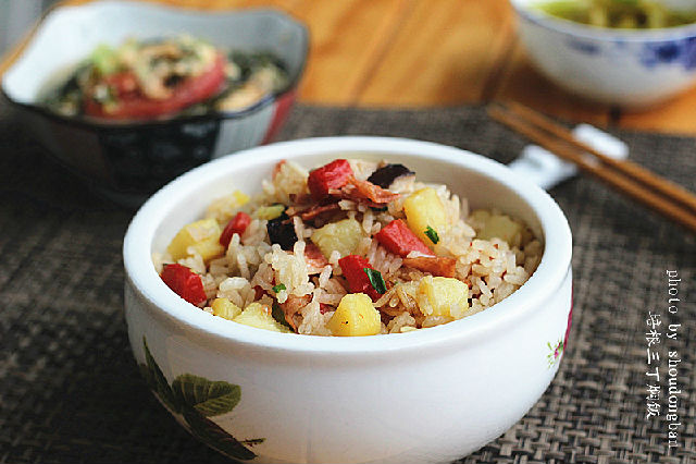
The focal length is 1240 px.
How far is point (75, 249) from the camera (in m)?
0.477
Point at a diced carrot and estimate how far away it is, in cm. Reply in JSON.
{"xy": [401, 240], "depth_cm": 35.8}
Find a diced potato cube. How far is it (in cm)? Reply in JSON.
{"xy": [425, 214], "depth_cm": 36.6}
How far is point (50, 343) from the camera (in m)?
0.422
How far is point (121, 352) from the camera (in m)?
0.415
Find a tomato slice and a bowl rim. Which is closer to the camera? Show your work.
Tomato slice: pixel (163, 106), depth ≈ 51.8 cm
Bowl rim: pixel (345, 345), depth ≈ 31.7 cm
Depths: 31.7 < 51.8
Answer: bowl rim
